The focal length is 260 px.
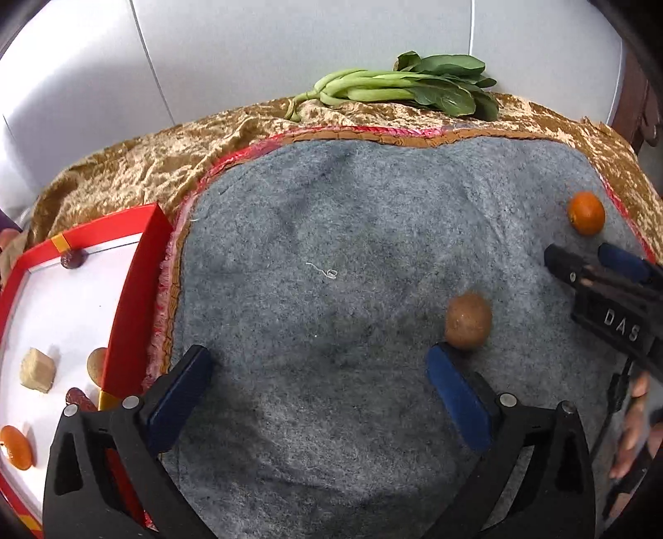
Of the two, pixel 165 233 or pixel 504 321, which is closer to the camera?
pixel 504 321

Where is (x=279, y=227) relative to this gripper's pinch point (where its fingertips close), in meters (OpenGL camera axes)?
(-0.020, 0.059, 0.000)

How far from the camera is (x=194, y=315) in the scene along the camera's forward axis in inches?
4.55

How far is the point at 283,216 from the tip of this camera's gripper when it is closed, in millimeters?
67

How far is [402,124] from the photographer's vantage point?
0.198 m

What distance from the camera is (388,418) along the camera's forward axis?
86mm

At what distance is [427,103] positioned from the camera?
0.651 feet

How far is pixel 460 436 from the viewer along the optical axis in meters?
0.075

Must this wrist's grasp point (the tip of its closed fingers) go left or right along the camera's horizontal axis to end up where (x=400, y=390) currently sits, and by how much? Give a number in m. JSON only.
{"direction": "right", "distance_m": 0.034}

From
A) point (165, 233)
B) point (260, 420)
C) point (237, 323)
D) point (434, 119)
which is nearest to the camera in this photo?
point (260, 420)

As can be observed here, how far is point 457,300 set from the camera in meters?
0.097

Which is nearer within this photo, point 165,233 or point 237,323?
point 237,323

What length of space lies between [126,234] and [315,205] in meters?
0.134

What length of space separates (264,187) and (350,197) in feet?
0.162

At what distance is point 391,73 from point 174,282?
0.283 metres

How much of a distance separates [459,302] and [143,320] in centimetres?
15.0

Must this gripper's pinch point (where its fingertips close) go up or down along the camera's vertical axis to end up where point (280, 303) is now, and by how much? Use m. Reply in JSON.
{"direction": "up", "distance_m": 0.020}

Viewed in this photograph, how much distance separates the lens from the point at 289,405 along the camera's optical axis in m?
0.093

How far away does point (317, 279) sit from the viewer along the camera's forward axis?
4.87 inches

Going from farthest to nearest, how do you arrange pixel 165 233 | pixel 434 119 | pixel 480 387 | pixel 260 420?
pixel 434 119 → pixel 165 233 → pixel 260 420 → pixel 480 387

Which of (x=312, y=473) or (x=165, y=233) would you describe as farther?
(x=165, y=233)

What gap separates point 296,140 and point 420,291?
0.126m

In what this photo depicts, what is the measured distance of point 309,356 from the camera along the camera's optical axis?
10.6 centimetres

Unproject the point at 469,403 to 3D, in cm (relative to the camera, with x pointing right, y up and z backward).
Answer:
(4.9, -4.3, -6.5)

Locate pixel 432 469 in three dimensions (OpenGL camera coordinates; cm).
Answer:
(4.4, -7.6, -6.9)

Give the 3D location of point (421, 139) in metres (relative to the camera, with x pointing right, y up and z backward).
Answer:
(0.079, 0.102, -0.166)
